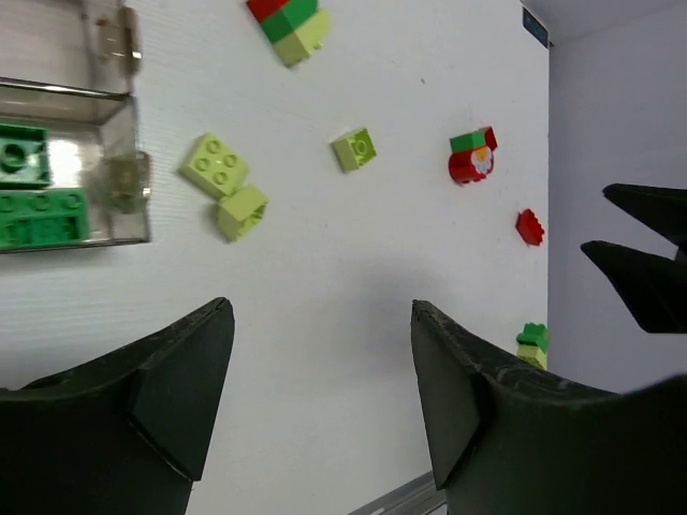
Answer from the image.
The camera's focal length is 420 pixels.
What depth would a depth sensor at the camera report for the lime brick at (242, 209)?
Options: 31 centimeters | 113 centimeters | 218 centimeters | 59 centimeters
31 centimeters

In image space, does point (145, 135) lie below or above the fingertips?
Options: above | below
above

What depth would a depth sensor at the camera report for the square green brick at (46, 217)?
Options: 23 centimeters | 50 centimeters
23 centimeters

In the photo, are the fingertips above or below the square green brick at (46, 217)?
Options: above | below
below

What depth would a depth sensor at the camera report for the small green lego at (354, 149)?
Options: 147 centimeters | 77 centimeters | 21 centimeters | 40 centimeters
40 centimeters

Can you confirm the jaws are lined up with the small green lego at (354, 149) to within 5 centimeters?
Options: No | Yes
No

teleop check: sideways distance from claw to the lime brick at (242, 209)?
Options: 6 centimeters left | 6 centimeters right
6 centimeters left

